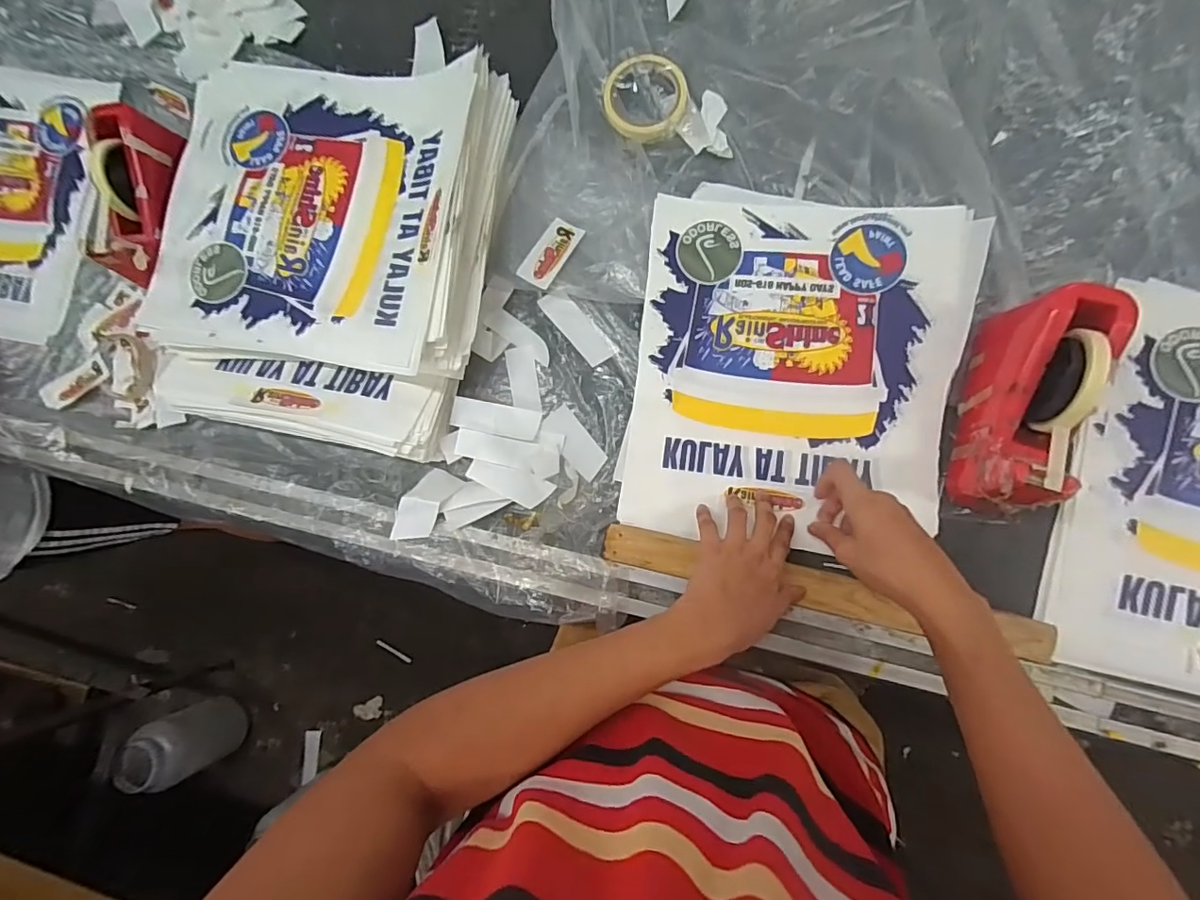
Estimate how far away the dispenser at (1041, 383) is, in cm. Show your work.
Edge pixels: (1072, 283), (988, 514)
Real span ≈ 22.8 cm
Span in pixels = √((1072 - 988)² + (514 - 283)²) = 246 px
Focal length ≈ 530 px
Depth = focal length × real span / span in pixels = 530 × 22.8 / 246 = 49.1 cm
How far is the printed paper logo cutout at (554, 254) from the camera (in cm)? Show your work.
Edge pixels: (569, 223), (529, 283)
Real span ≈ 8.4 cm
Span in pixels = √((569 - 529)² + (283 - 223)²) = 72 px
Depth = focal length × real span / span in pixels = 530 × 8.4 / 72 = 61.8 cm
